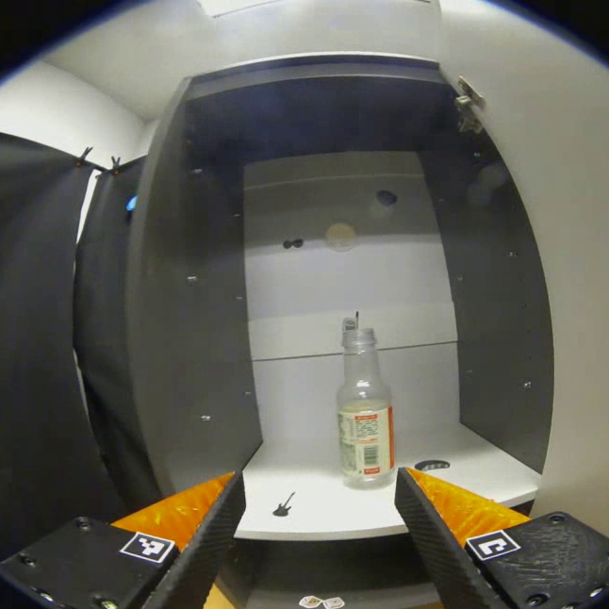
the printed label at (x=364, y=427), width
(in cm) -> About 5.9cm.
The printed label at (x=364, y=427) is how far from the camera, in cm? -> About 30.4cm.
